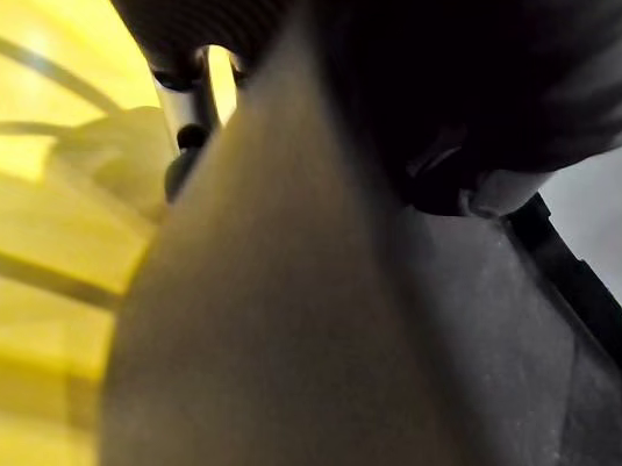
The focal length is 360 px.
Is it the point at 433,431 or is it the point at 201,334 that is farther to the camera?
the point at 201,334

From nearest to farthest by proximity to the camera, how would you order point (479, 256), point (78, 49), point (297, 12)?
1. point (297, 12)
2. point (479, 256)
3. point (78, 49)

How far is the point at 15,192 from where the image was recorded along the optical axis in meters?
0.131

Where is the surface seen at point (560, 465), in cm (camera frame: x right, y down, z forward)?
(5.3, 5.0, 7.5)

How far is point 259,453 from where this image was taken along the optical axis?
0.263 ft

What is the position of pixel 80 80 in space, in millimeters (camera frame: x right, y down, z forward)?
(-89, -59, 144)

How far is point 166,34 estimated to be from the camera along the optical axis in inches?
2.80

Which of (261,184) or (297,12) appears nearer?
(297,12)

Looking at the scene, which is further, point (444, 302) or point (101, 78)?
point (101, 78)

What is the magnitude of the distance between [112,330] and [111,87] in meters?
0.098

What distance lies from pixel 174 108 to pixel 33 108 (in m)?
0.080

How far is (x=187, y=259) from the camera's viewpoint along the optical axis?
107 millimetres

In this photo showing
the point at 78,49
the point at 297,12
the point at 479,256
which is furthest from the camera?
the point at 78,49

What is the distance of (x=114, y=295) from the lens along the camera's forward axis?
14.4 cm

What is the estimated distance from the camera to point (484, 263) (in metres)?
0.082

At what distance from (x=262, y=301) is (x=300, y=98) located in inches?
1.75

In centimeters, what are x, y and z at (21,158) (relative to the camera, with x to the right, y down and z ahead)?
(-10.7, -2.7, 13.4)

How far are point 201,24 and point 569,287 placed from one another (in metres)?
0.114

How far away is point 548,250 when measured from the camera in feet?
0.338

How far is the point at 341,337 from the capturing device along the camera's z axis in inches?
2.85

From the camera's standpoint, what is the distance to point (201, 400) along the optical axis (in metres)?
0.098

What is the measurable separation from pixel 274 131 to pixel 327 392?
5.5 centimetres

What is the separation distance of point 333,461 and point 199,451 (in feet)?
0.161
